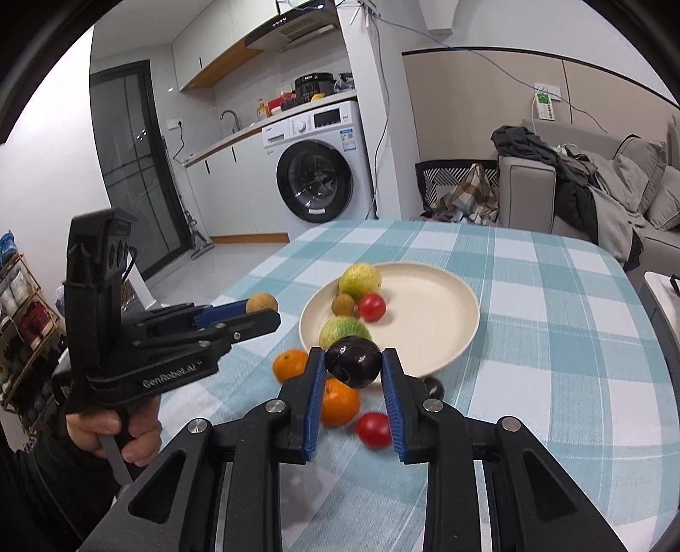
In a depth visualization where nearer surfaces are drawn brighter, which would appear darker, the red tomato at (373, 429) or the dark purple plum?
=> The red tomato.
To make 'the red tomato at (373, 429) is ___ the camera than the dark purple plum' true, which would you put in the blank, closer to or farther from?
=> Farther from.
